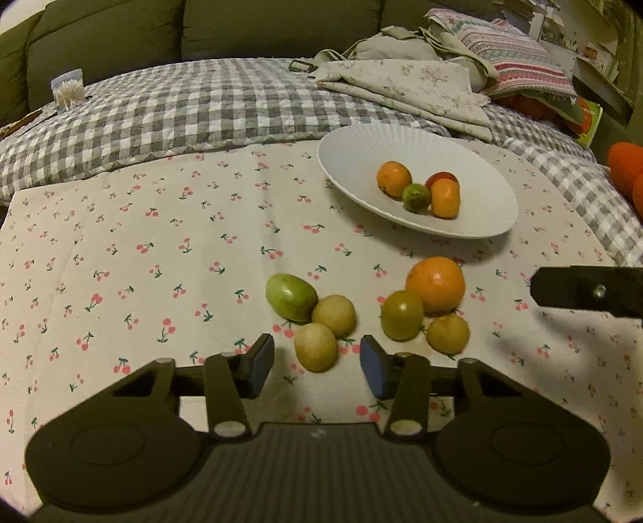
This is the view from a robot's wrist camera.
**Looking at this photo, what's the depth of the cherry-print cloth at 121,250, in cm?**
around 23cm

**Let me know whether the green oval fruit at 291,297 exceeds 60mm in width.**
no

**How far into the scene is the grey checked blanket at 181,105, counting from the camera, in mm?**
around 328mm

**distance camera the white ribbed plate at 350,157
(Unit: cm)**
around 30cm

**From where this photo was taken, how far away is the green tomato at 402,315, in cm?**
around 18cm

